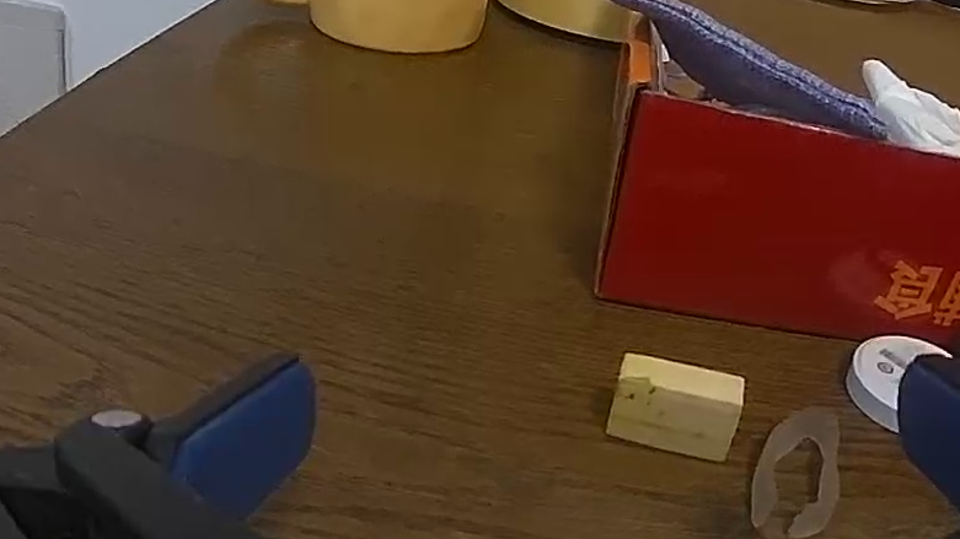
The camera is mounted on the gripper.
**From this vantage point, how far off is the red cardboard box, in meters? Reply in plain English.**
The depth is 0.265 m.

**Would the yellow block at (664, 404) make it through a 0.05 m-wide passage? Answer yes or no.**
Yes.

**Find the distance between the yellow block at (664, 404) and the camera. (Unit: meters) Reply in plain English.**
I'd estimate 0.218 m.

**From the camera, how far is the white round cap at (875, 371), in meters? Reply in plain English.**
The camera is 0.257 m from the white round cap at (875, 371).

